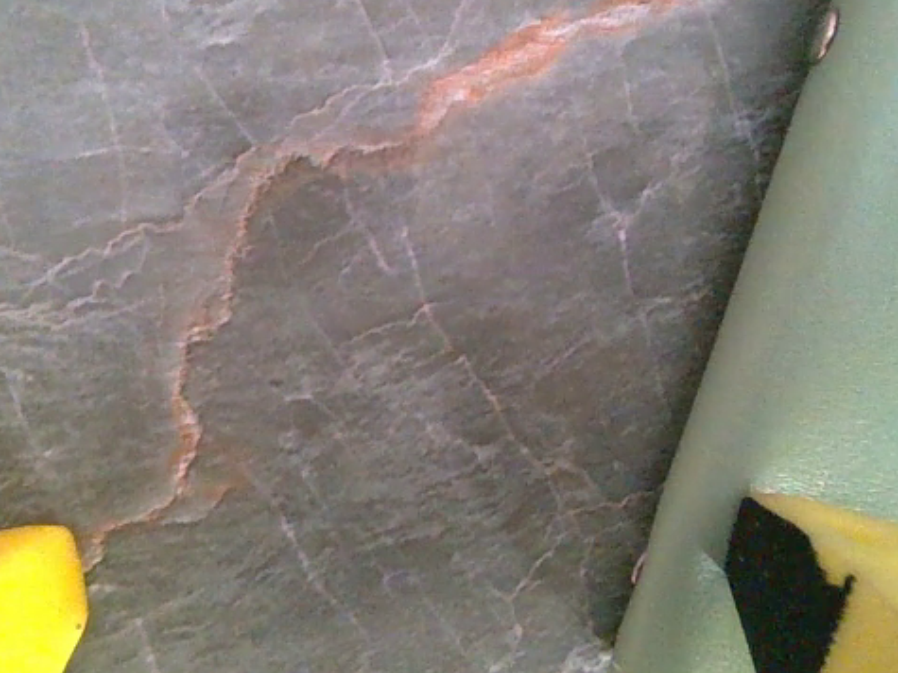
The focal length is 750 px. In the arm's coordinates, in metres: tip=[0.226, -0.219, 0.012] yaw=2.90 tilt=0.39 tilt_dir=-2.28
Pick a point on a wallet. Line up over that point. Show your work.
Wallet: at (891, 278)
Going straight down, the gripper lands at: (392, 519)
Gap right in the image: about 0.057 m
Gap up in the image: about 0.032 m
Image right, in the arm's axes = (cos(yaw), sin(yaw)) = (cos(2.90), sin(2.90)) = (-0.971, 0.239)
Image up, in the arm's axes = (-sin(yaw), cos(yaw)) = (-0.239, -0.971)
Move = gap right * image right + gap up * image up = 0.057 * (-0.971, 0.239) + 0.032 * (-0.239, -0.971) = (-0.063, -0.017) m
Goal = tip + move = (0.226, -0.219) + (-0.063, -0.017) = (0.163, -0.236) m
Distance to move = sqrt((-0.063)^2 + (-0.017)^2) = 0.065 m
Lined up before the move (within 0.02 m)? 0.065 >= 0.02, so no
